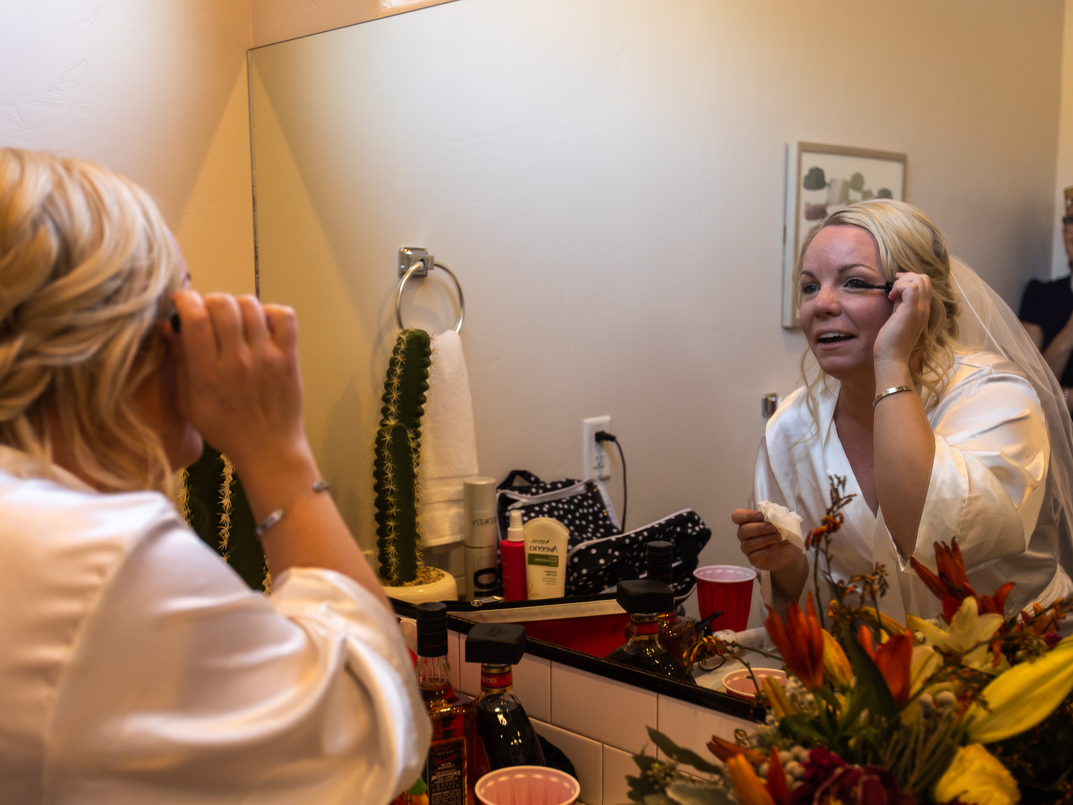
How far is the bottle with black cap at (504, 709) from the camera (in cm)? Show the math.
Endpoints: (488, 623), (510, 766)
Actual span ≈ 16.9 cm
Apparent span = √((510 − 488)² + (766 − 623)²) = 145 px
Focal length ≈ 880 px
Depth = focal length × actual span / apparent span = 880 × 16.9 / 145 = 102.6 cm
